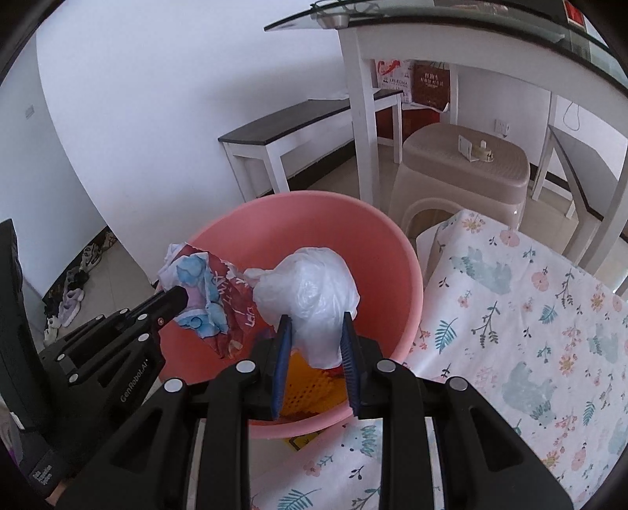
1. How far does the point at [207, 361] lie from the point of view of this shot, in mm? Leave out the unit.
195
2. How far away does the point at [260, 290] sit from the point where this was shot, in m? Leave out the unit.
0.126
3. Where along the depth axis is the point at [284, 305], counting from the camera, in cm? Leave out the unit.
11.5
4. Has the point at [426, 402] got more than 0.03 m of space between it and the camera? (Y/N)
Y
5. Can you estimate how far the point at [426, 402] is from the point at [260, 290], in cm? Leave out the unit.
9.6
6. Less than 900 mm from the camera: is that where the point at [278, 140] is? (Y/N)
Y
